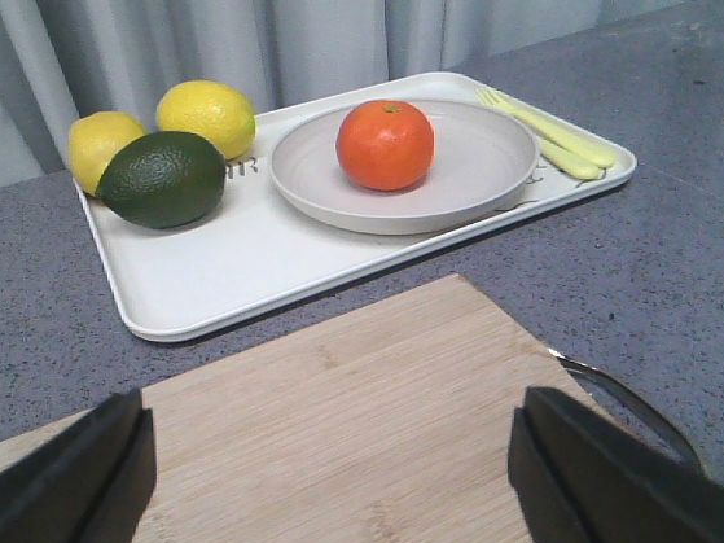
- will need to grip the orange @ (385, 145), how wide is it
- 69 millimeters.
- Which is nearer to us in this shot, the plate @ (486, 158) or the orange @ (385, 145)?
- The orange.
